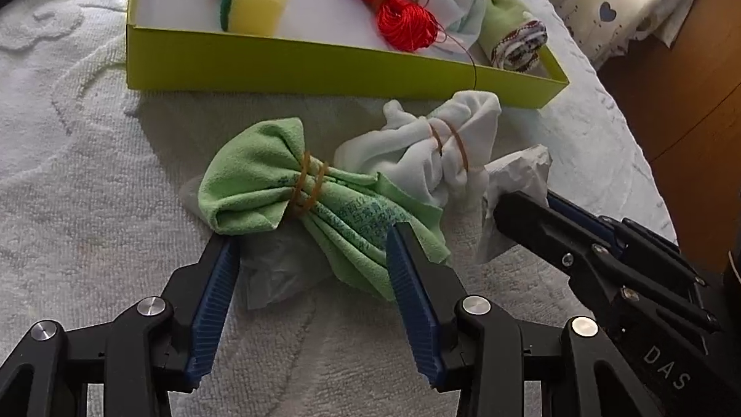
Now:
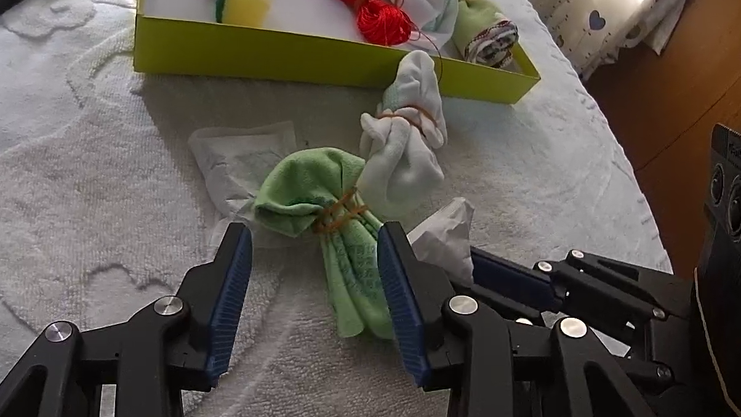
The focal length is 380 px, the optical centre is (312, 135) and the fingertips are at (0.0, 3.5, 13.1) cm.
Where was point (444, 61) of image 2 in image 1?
[477, 70]
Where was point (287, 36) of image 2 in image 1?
[304, 45]
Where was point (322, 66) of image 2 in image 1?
[344, 79]
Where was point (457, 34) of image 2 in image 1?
[484, 35]
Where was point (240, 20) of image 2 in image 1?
[251, 27]
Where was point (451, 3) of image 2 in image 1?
[478, 1]
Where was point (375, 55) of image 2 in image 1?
[404, 65]
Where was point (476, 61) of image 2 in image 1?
[503, 65]
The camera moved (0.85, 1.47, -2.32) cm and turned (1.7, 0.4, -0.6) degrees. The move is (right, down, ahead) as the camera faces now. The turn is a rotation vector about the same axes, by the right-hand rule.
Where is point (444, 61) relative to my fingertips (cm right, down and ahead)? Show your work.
Same point in image 1: (477, 70)
Lens distortion: too large to triangulate
Depth by eye ≈ 20.9 cm
Right of the camera ≈ 7.7 cm
Down from the camera ≈ -4.3 cm
Offset = (right, down, depth) − fingertips = (7.7, -4.3, 20.9) − (0.0, 3.5, 13.1) = (7.7, -7.8, 7.8) cm
Is that point where the fingertips would close? no
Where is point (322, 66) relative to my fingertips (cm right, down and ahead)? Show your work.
Same point in image 1: (344, 79)
Lens distortion: small
Corrected for the turn = (344, 79) rotated by (-1.7, -0.4, 0.6) degrees = (342, 91)
Parallax in y = 91 − 66 = 25 px
Pixels from centre = 91 − 135 = -44 px
Depth = (focal length × move down − pixels from centre × move ahead) / parallax = (380 × 1.47 − (-44) × (-2.32)) / 25 = (558.6 − 102.08) / 25 = 456.52 / 25 = 18.3 cm
Right of the camera = (x − centre x) × depth / focal length = (322 − 312) × 18.3 / 380 = 0.5 cm
Down from the camera = (y − centre y) × depth / focal length = (66 − 135) × 18.3 / 380 = -3.3 cm
Offset = (right, down, depth) − fingertips = (0.5, -3.3, 18.3) − (0.0, 3.5, 13.1) = (0.5, -6.8, 5.2) cm
Is that point where the fingertips would close? no
